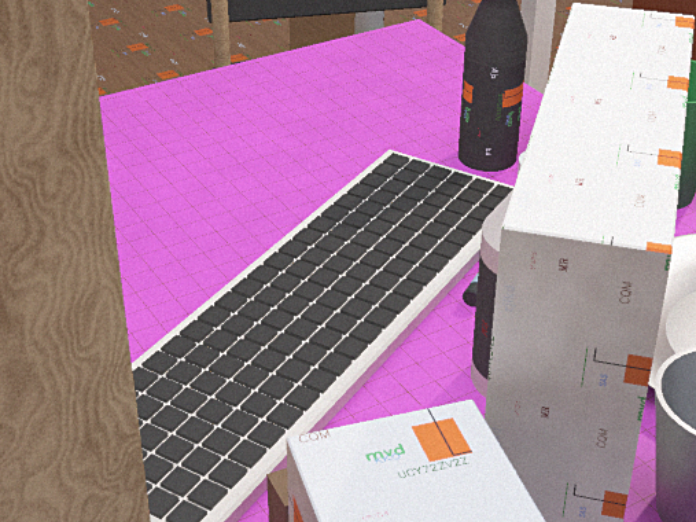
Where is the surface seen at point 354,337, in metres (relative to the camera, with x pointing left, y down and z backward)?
(-0.004, 0.050, -0.782)

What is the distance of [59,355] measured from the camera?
33.2cm

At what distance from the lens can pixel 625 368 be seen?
42.6 centimetres

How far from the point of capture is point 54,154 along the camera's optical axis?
1.004ft

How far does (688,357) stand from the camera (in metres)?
0.660

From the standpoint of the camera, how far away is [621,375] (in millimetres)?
428

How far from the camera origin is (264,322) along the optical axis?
0.793 meters

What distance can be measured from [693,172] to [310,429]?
0.394m

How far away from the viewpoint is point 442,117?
42.18 inches

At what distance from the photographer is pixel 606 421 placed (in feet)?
1.446

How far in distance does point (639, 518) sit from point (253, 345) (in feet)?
0.856

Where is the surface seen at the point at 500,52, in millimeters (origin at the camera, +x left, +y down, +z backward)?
(-119, -162, -931)

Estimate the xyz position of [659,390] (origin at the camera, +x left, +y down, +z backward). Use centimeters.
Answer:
(-16.4, 6.8, -63.2)

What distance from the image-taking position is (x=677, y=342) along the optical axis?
0.798 meters
